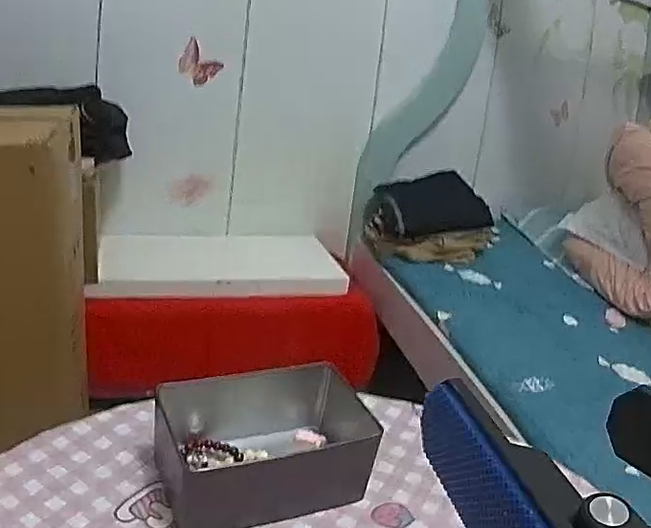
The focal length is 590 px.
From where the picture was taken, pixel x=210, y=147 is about 162 cm away.
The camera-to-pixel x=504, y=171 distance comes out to 194 cm.
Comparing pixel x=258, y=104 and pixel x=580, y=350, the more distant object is pixel x=258, y=104.
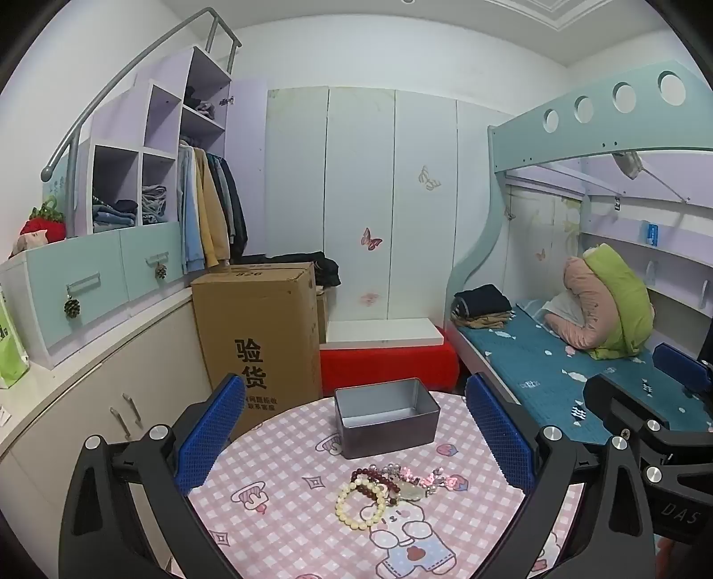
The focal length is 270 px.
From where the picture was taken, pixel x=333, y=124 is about 139 cm away.
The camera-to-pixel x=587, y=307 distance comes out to 111 cm.
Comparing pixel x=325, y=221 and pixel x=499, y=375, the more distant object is pixel x=325, y=221.
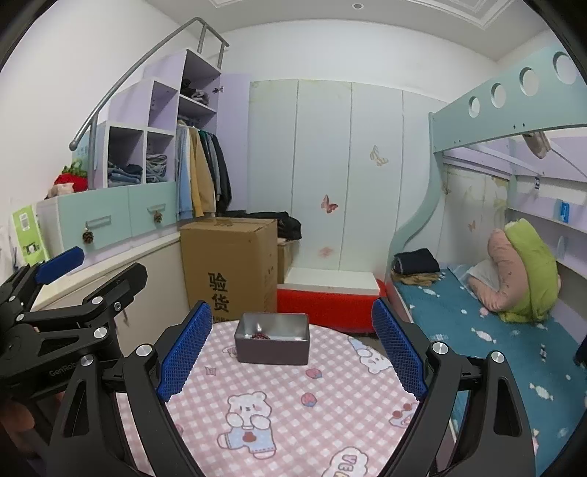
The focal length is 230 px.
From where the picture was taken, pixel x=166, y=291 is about 102 cm away.
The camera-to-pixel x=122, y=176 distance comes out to 78 cm.
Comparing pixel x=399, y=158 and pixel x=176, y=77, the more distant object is pixel x=399, y=158.
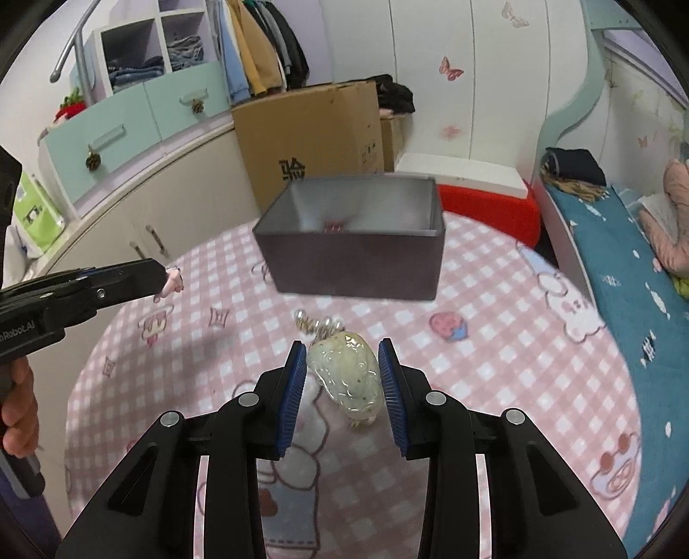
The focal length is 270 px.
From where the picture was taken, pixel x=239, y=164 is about 90 cm away.
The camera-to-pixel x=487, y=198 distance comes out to 100 cm.
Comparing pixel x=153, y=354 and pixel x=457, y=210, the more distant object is pixel x=457, y=210.
